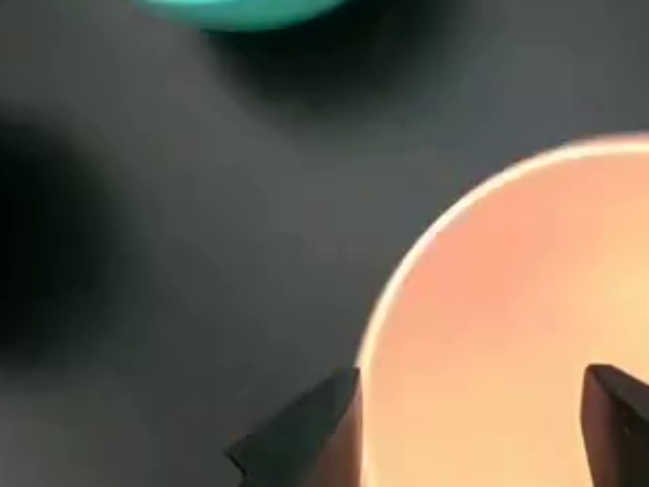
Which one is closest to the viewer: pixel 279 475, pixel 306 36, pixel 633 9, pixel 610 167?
pixel 279 475

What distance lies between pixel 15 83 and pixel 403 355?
222 millimetres

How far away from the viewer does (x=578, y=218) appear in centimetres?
20.6

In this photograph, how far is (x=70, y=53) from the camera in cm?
31.3

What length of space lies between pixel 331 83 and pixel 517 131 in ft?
0.26

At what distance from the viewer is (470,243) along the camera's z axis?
0.20m

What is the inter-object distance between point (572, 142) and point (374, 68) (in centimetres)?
8.4

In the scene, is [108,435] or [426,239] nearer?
[426,239]

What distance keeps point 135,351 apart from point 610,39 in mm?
228

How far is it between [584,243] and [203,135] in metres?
0.16

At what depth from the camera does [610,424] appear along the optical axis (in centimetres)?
8.6

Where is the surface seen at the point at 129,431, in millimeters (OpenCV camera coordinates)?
(-80, 78, 288)

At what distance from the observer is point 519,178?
0.638 ft

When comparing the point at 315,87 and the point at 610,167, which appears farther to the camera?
the point at 315,87

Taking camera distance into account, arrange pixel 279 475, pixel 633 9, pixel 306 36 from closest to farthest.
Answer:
pixel 279 475
pixel 633 9
pixel 306 36

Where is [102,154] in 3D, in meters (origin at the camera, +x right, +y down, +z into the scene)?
(-0.093, -0.037, 0.304)

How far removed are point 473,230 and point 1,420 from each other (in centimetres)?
22.3

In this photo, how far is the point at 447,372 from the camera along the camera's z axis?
0.21 meters

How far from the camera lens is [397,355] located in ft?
0.66

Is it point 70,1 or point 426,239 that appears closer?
point 426,239

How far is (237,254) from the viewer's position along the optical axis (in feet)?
0.93

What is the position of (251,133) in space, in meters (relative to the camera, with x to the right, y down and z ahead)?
(-0.029, -0.045, 0.288)

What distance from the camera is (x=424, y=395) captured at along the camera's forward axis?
0.677ft
